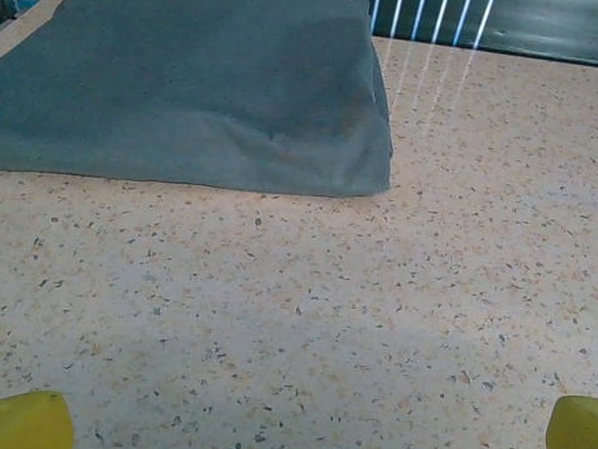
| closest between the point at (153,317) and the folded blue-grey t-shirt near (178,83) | The point at (153,317) |
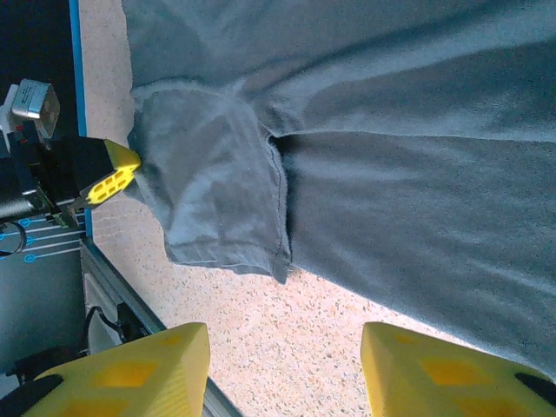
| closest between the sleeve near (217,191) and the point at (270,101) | The point at (270,101) |
